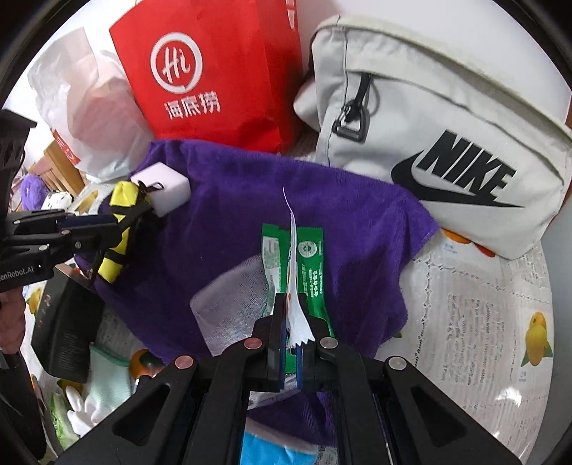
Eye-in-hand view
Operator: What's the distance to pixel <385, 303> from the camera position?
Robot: 0.130 m
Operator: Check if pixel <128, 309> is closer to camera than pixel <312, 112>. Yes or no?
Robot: yes
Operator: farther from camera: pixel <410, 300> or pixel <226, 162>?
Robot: pixel <226, 162>
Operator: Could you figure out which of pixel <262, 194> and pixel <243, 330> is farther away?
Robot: pixel <262, 194>
